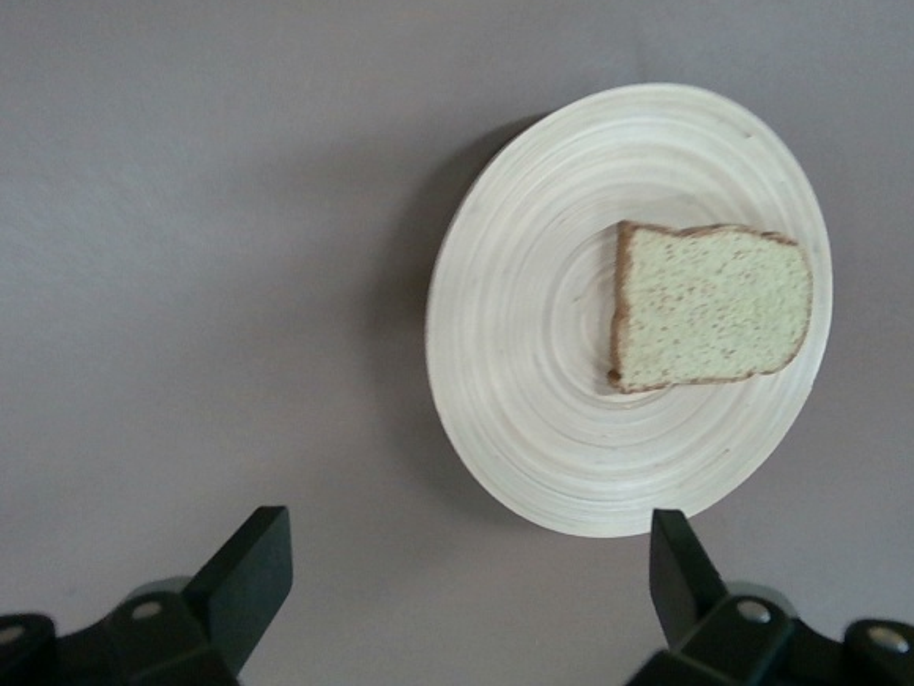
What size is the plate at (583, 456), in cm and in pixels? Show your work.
True size ≈ 30.3 cm
Opposite edges: (628, 87), (628, 533)
Apparent size = 533 - 87 = 446 px
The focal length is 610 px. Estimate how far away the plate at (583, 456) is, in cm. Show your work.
Distance from the camera = focal length · true size / apparent size = 610 · 30.3 / 446 = 41.4 cm
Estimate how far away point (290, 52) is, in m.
0.345
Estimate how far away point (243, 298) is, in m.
0.361
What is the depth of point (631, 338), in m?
0.415
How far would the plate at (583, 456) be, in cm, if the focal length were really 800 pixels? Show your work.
Distance from the camera = focal length · true size / apparent size = 800 · 30.3 / 446 = 54.3 cm
